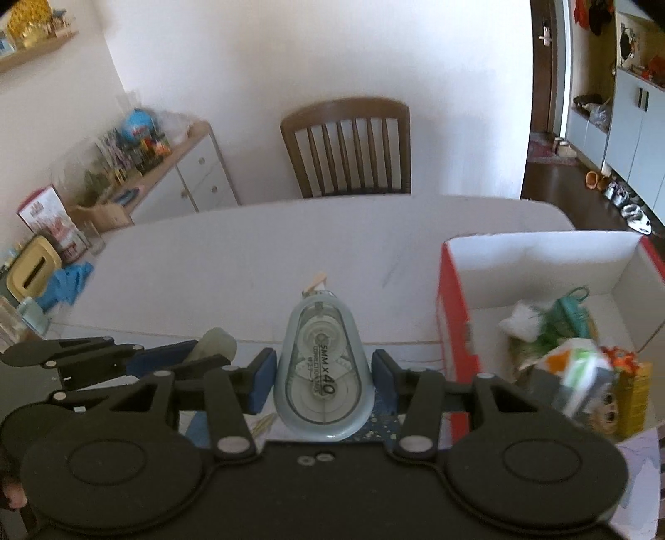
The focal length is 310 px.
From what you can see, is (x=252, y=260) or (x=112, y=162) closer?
(x=252, y=260)

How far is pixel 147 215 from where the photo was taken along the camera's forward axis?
2.553 ft

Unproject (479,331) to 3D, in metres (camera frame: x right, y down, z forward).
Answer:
(0.174, 0.054, 0.320)

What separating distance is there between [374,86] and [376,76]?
0.040 m

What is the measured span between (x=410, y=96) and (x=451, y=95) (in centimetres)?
15.9

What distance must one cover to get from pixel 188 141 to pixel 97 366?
3.752 ft

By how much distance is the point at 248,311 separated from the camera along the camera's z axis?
1.353ft

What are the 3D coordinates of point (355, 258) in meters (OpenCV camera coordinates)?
(0.042, -0.037, 0.442)

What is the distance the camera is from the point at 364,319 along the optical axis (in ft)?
1.207

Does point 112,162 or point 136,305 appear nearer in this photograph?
point 136,305

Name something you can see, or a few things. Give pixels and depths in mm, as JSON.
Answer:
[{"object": "red box", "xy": [451, 332], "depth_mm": 268}, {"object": "correction tape dispenser", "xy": [323, 374], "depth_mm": 128}]

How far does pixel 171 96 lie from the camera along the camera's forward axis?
987 mm

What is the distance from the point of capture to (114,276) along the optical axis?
0.552 m

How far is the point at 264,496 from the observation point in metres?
0.043

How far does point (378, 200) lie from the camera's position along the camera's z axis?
20.77 inches

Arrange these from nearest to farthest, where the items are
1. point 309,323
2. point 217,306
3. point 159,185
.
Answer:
1. point 309,323
2. point 217,306
3. point 159,185

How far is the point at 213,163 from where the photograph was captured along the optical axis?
3.750 ft

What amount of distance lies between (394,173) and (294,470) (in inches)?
46.98
